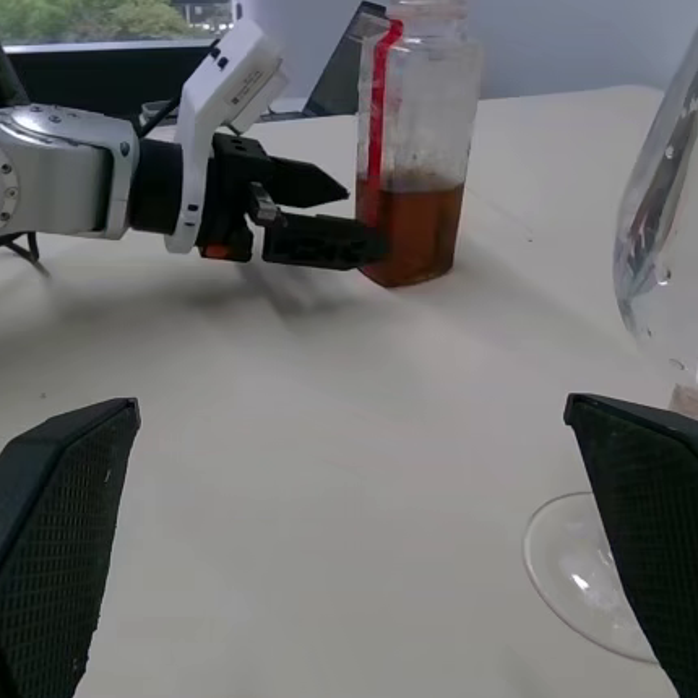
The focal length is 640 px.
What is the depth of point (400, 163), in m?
0.35
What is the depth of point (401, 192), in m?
0.36
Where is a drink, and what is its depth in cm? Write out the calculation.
Pixel: (411, 226)
Edges: (357, 126), (470, 137)
Size in the image = sqrt((470 - 357)^2 + (137 - 126)^2) = 114 px
Real size ≈ 6.5 cm
Depth = focal length * real size / size in the image = 640 * 6.5 / 114 = 36.5 cm
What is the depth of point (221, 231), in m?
0.37
